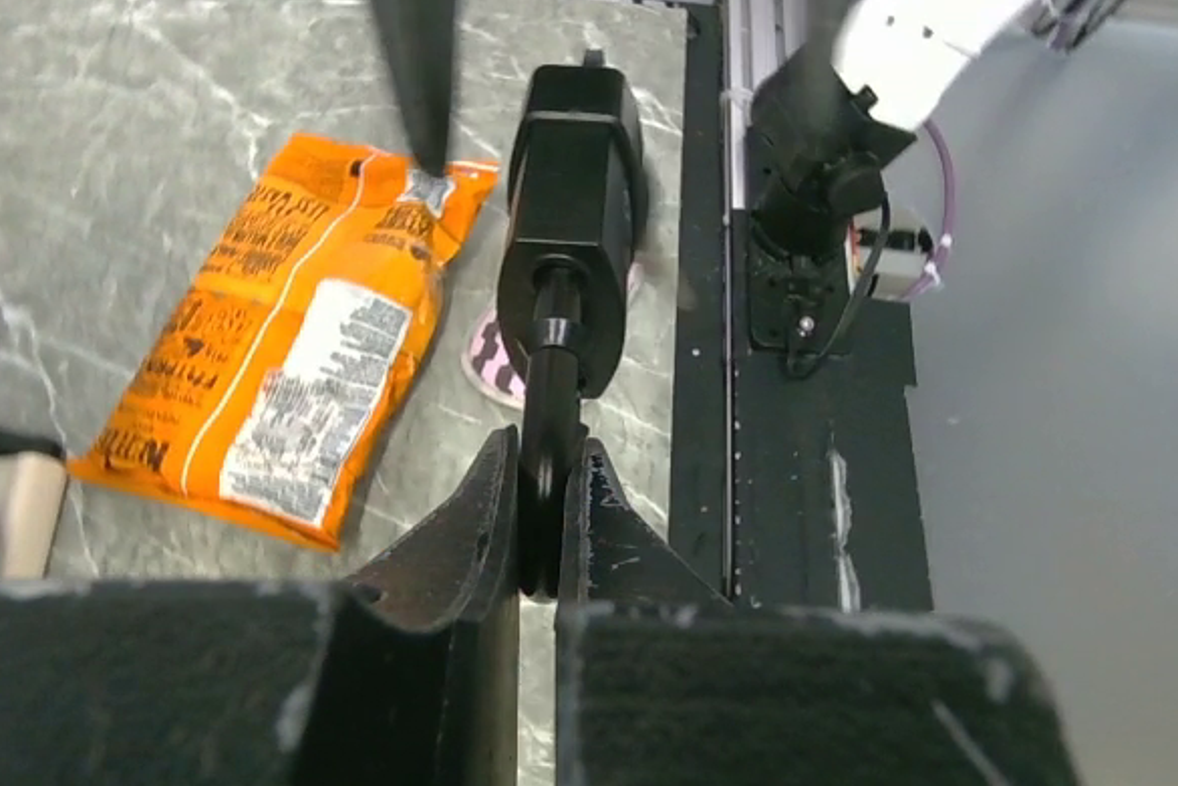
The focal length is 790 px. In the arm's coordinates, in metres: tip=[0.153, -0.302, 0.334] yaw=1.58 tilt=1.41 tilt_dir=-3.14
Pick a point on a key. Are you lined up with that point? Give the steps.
Key: pixel (540, 512)
Going straight down, the gripper lands at: (556, 453)
Gap right in the picture ≈ -0.001 m
Gap up in the picture ≈ -0.025 m
Picture right, in the arm's axes = (cos(yaw), sin(yaw)) = (cos(1.58), sin(1.58)) = (-0.009, 1.000)
Picture up, in the arm's axes = (-sin(yaw), cos(yaw)) = (-1.000, -0.009)
Move = gap right × picture right + gap up × picture up = -0.001 × (-0.009, 1.000) + (-0.025) × (-1.000, -0.009) = (0.025, -0.001) m
New position = tip + move = (0.153, -0.302) + (0.025, -0.001) = (0.178, -0.303) m
Distance to move = √(0.025² + (-0.001)²) = 0.025 m
Lined up (within 0.02 m)? 0.025 ≥ 0.02, so no
